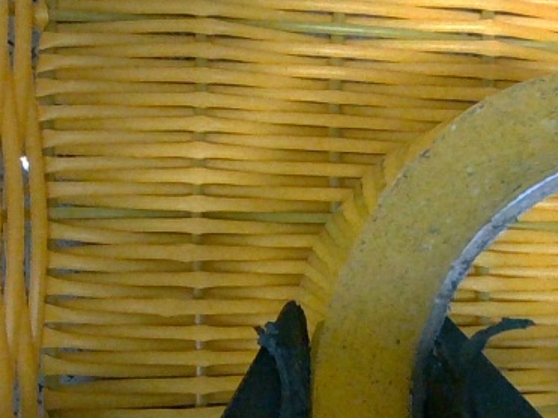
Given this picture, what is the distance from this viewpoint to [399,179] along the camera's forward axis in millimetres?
87

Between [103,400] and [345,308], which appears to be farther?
[103,400]

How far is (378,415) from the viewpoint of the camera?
0.277ft

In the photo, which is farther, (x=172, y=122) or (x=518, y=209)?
(x=172, y=122)

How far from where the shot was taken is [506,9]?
0.14 m

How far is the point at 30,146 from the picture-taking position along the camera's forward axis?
0.421ft

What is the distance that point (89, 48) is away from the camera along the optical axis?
0.442ft

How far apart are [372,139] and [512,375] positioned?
67 millimetres

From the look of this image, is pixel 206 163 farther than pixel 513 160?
Yes

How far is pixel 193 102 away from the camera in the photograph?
136 millimetres

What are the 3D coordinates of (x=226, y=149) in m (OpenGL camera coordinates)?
(-0.012, 0.013, -0.137)

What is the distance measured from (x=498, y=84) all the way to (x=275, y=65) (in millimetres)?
54

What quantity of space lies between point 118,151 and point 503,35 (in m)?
0.10

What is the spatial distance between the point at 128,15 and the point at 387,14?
60 millimetres

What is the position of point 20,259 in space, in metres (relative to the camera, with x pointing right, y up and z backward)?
(-0.052, -0.010, -0.123)

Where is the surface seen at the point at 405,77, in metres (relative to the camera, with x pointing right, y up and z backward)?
(0.030, 0.031, -0.142)

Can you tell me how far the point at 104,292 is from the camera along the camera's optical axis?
5.22 inches

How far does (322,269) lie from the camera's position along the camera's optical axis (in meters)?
0.10

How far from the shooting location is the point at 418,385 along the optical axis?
0.09m

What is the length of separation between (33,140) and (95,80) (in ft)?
0.06

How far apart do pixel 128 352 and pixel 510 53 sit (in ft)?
0.37
